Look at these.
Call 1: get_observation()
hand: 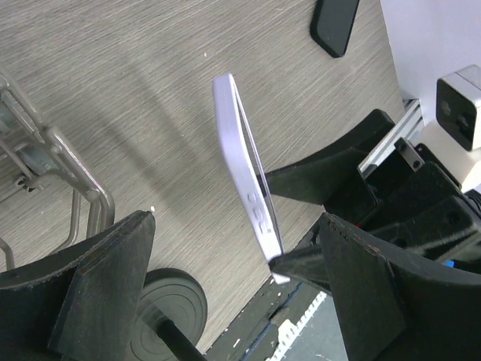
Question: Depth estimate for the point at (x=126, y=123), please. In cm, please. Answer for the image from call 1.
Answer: Approximately 28.9 cm.

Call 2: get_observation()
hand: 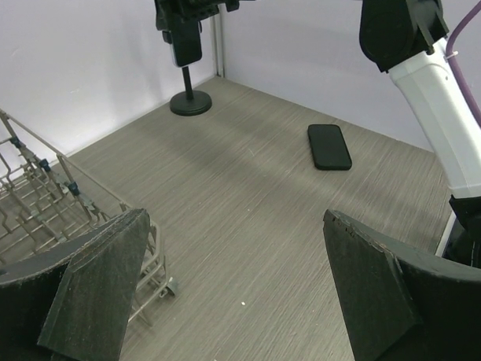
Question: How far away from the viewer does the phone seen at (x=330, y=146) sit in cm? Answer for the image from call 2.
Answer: I'd say 66.4 cm.

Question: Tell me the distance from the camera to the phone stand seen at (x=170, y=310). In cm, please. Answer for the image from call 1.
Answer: It's about 32.0 cm away.

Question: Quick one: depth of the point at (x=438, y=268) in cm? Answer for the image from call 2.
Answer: It's about 7.6 cm away.

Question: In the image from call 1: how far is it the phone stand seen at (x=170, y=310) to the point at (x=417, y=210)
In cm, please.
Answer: Looks like 25.2 cm.

